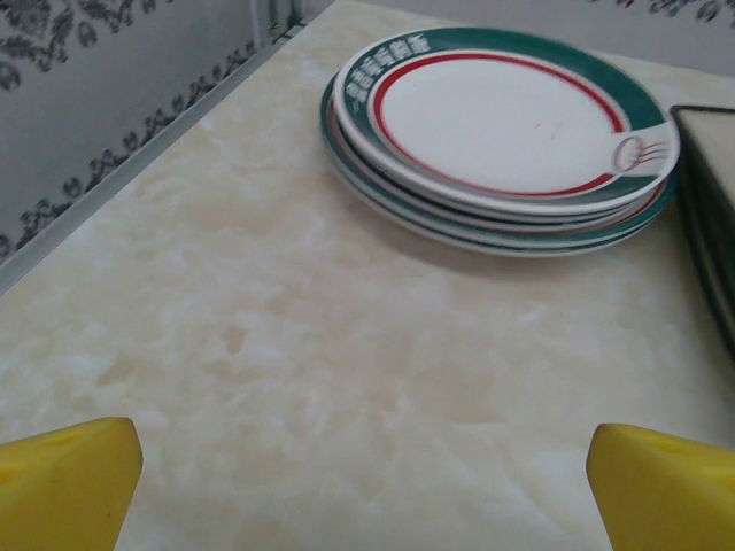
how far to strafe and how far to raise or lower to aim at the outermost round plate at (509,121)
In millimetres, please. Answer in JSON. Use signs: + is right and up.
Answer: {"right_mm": 83, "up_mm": 40}
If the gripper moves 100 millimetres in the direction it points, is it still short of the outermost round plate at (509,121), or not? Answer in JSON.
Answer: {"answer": true}
